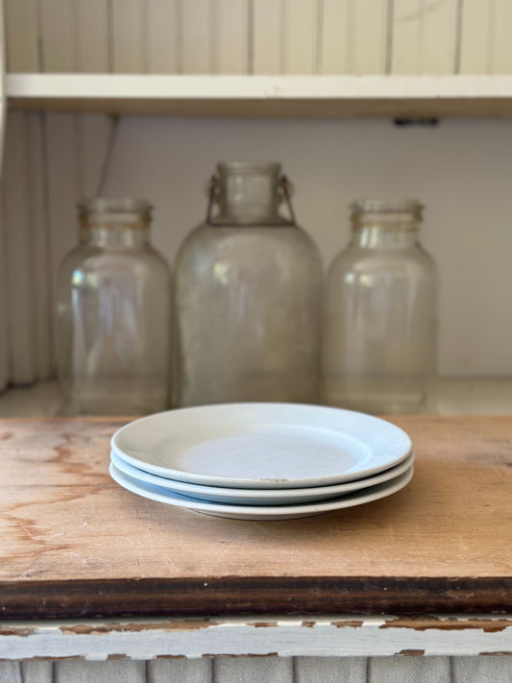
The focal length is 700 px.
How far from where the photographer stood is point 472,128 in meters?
1.27

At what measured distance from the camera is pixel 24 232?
47.8 inches

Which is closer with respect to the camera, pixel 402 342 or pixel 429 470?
pixel 429 470

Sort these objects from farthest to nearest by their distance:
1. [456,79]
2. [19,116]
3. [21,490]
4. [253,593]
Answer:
[19,116] > [456,79] > [21,490] > [253,593]

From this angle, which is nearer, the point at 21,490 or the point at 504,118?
the point at 21,490

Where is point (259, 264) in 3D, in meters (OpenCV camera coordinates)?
(0.01, -0.12, 1.05)

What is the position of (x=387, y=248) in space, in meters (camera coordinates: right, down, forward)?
(0.21, -0.15, 1.10)

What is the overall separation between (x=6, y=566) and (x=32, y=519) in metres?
0.09

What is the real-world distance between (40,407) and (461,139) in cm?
87

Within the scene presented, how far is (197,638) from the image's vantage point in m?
0.50

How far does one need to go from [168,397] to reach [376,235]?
16.5 inches

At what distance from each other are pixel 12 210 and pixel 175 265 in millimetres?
317

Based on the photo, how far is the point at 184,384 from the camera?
109 centimetres

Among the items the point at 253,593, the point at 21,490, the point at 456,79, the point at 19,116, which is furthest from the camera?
the point at 19,116

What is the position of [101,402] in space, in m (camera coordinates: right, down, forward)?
(-0.24, 0.10, 1.08)

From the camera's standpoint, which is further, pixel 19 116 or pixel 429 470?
pixel 19 116

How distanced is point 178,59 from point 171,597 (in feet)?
3.06

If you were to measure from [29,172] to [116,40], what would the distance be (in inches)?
10.6

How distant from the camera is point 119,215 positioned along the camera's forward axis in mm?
1084

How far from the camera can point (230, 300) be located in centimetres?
106

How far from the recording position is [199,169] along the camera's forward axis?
1.28 m

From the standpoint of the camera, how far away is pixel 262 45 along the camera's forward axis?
3.82ft

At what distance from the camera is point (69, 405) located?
109 centimetres
